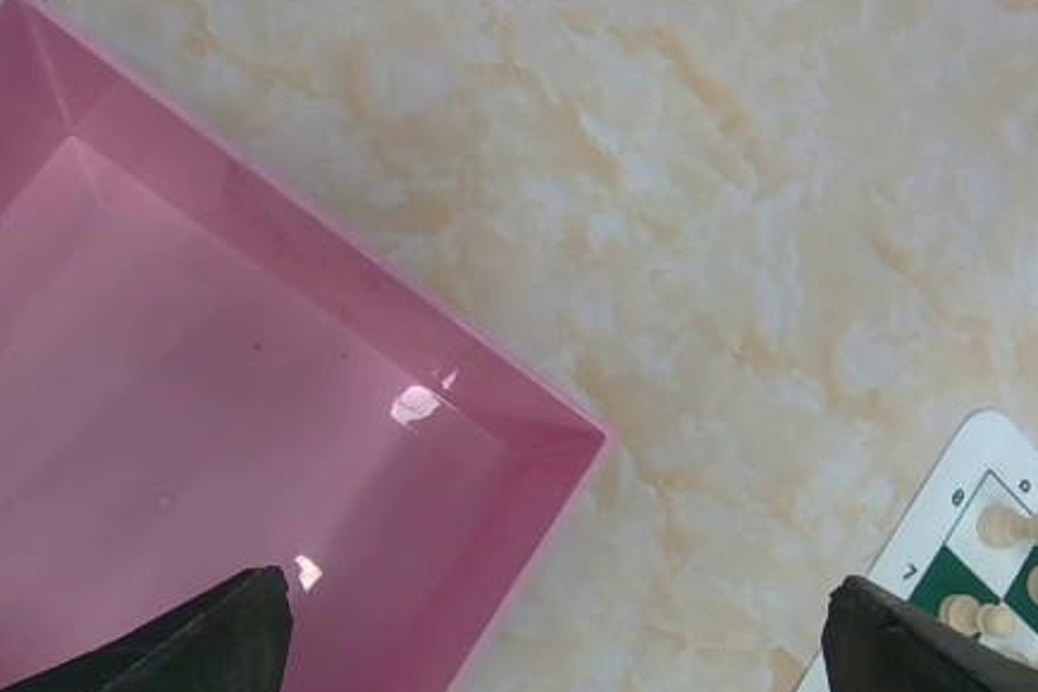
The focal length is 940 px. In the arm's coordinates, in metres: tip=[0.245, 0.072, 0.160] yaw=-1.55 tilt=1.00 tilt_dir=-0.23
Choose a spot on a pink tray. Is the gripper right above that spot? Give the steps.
Pink tray: pixel (89, 373)
Going straight down, the gripper lands at: (380, 581)
Gap right in the image ≈ -0.083 m
Gap up in the image ≈ 0.059 m
Image right, in the arm's axes = (cos(yaw), sin(yaw)) = (cos(-1.55), sin(-1.55)) = (0.021, -1.000)
Image up, in the arm's axes = (-sin(yaw), cos(yaw)) = (1.000, 0.021)
Move = gap right × image right + gap up × image up = -0.083 × (0.021, -1.000) + 0.059 × (1.000, 0.021) = (0.057, 0.084) m
New position = tip + move = (0.245, 0.072) + (0.057, 0.084) = (0.302, 0.156) m
Distance to move = √(0.057² + 0.084²) = 0.102 m
Lined up (within 0.02 m)? 0.102 ≥ 0.02, so no
